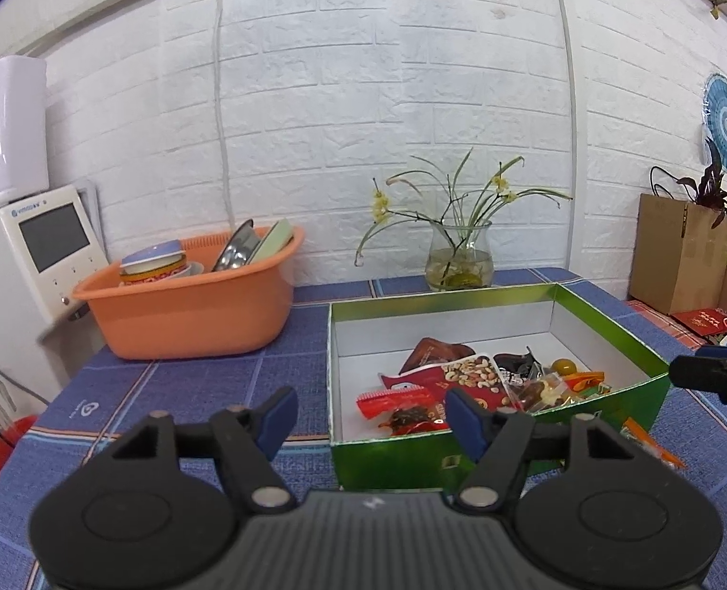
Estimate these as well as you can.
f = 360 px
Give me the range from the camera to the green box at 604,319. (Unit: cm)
~30.6 centimetres

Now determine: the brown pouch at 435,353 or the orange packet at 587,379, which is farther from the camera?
the brown pouch

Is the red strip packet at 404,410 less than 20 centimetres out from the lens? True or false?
false

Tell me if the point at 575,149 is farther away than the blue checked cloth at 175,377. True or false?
true

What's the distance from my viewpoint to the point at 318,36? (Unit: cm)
~49.2 centimetres

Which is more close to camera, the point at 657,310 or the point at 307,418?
the point at 307,418

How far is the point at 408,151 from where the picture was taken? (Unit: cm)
~58.1 centimetres

